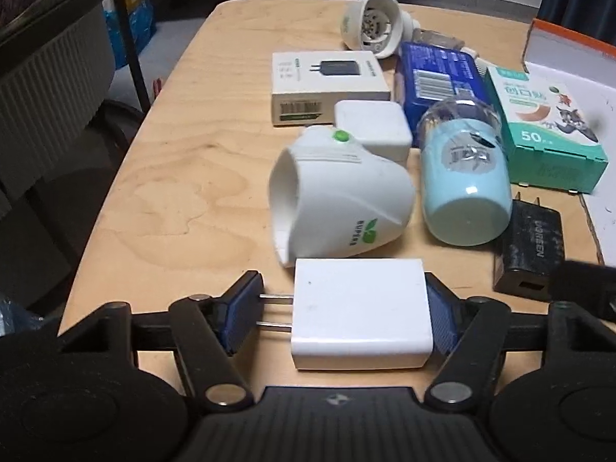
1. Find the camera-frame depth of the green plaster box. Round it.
20 centimeters.
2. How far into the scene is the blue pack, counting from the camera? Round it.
23 centimeters.
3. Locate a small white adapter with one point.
column 373, row 129
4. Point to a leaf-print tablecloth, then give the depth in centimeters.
I'd need a view that shows the leaf-print tablecloth, and this one doesn't.
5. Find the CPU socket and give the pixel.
I don't see the CPU socket anywhere in the frame.
